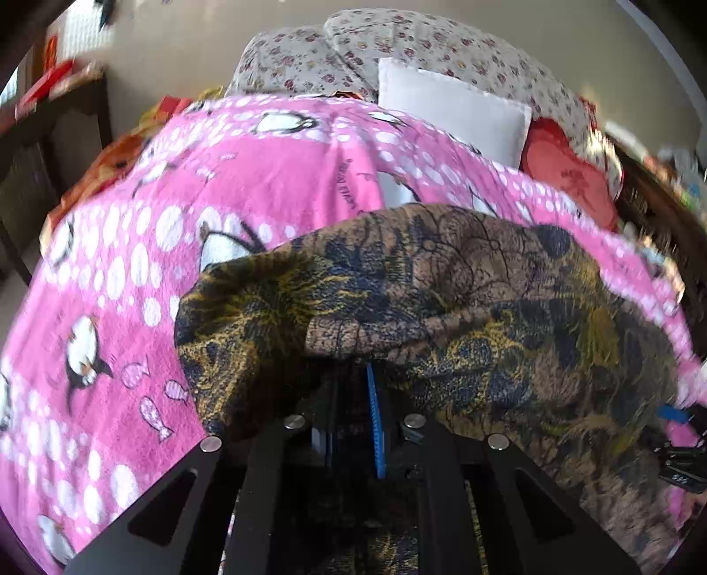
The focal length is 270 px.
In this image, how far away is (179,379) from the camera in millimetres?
101

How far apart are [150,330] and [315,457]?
0.10 meters

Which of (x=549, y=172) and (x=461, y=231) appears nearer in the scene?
(x=461, y=231)

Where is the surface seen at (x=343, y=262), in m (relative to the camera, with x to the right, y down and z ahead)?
(-0.003, -0.013, 0.101)

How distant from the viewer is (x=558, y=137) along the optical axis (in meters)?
0.51

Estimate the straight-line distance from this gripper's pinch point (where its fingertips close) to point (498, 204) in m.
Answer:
0.21

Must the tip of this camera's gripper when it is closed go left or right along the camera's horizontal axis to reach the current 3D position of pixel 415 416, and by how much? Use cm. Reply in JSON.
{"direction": "right", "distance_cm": 2.0}

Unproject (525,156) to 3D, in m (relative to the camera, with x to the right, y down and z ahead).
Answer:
(0.448, -0.365, 0.532)

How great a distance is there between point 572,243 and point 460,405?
0.458ft

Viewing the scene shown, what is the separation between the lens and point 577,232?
0.25m

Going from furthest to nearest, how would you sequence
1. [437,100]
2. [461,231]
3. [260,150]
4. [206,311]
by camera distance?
[437,100]
[260,150]
[461,231]
[206,311]

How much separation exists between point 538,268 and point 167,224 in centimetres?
20.3

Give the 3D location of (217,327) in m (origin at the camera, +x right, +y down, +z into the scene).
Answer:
(-0.050, 0.011, 0.092)

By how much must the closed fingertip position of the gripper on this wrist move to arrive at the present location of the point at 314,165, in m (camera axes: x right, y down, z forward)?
(-0.020, -0.105, 0.002)

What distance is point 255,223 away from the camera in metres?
0.12

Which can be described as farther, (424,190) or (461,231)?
(424,190)

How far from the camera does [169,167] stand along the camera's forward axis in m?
0.14

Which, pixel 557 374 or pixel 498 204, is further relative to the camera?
pixel 498 204

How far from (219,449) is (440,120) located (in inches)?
24.57

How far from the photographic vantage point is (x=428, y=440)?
66 millimetres

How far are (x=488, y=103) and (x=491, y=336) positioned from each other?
0.64m

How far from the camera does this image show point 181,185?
0.12 meters

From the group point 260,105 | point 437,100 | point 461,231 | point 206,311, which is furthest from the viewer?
point 437,100

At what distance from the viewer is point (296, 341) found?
0.324ft

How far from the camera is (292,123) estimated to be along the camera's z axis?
0.554 ft

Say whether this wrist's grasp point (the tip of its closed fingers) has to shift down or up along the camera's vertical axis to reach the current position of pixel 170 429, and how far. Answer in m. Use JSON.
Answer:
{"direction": "down", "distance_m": 0.024}

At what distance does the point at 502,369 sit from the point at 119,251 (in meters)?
0.21
